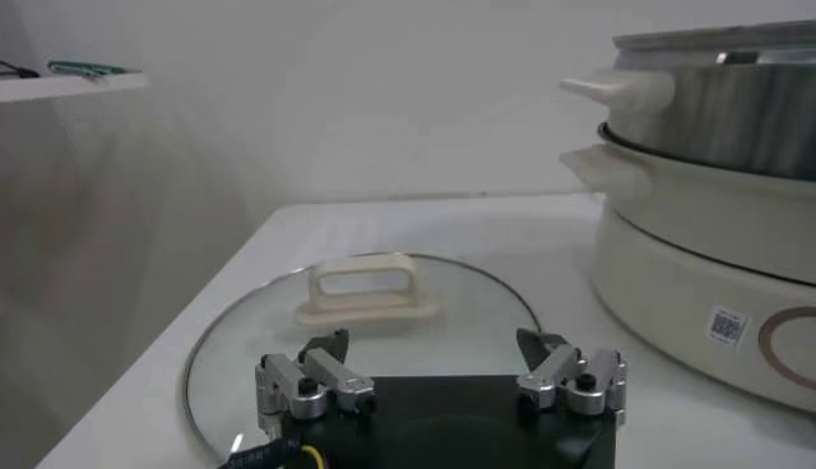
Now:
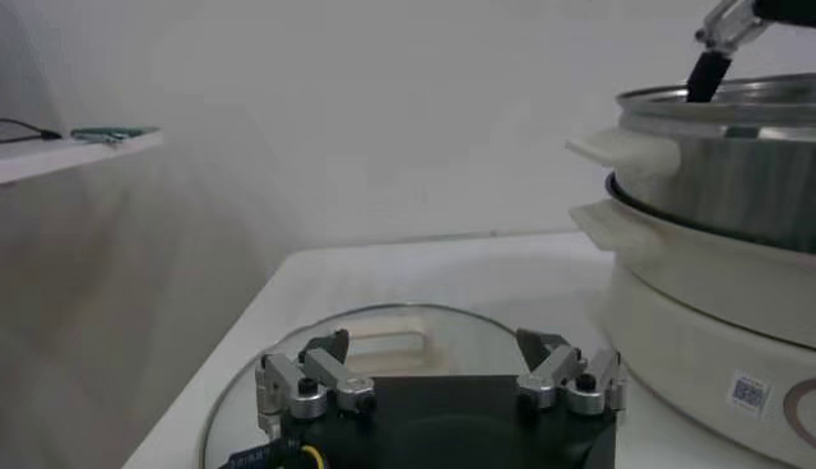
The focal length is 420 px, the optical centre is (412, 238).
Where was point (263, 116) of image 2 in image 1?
[252, 63]
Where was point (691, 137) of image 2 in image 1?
[687, 66]
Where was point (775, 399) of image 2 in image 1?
[751, 331]
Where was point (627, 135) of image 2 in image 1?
[622, 71]
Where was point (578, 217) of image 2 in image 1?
[568, 161]
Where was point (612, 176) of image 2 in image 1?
[605, 124]
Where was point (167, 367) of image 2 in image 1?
[154, 321]
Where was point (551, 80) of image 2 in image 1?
[549, 35]
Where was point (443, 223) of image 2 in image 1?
[434, 181]
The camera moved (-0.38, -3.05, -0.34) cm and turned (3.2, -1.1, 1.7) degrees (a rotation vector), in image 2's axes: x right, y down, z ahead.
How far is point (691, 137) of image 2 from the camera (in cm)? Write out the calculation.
Same point in image 1: (687, 66)
Lens distortion: small
Corrected for the turn = (687, 66) rotated by (-3.2, 1.1, -1.7) degrees = (688, 83)
Disparity in y = 83 - 137 = -54 px
Pixels from centre = 83 - 238 = -155 px
Depth = (focal length * move down - pixels from centre * move ahead) / disparity = (420 * (-3.05) - (-155) * (-0.34)) / (-54) = (-1281 - 52.7) / (-54) = -1333.7 / (-54) = 24.7 cm
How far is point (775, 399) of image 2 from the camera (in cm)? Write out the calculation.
Same point in image 1: (751, 331)
Lens distortion: small
Corrected for the turn = (751, 331) rotated by (-3.2, 1.1, -1.7) degrees = (772, 347)
Disparity in y = 347 - 399 = -52 px
Pixels from centre = 347 - 238 = 109 px
Depth = (focal length * move down - pixels from centre * move ahead) / disparity = (420 * (-3.05) - 109 * (-0.34)) / (-52) = (-1281 - (-37.06)) / (-52) = -1243.94 / (-52) = 23.9 cm
